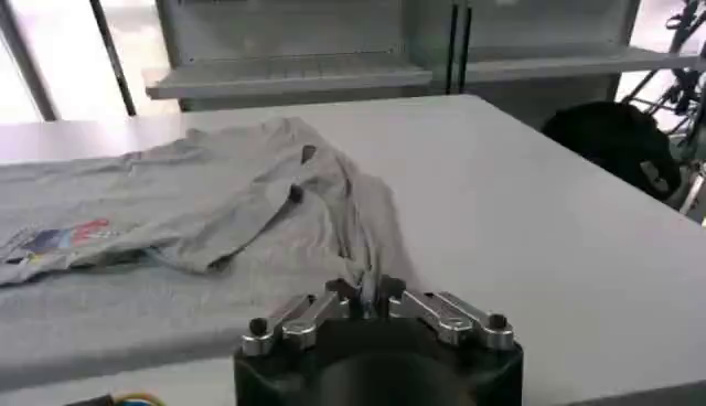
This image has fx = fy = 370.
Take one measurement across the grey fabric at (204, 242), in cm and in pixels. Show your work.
Physical span ≈ 28.2 cm
Opposite edges: (47, 268), (393, 213)
Span in pixels = √((393 − 47)² + (268 − 213)²) = 350 px
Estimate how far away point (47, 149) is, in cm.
51.3
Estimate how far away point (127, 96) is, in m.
1.020
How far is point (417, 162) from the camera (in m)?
0.443
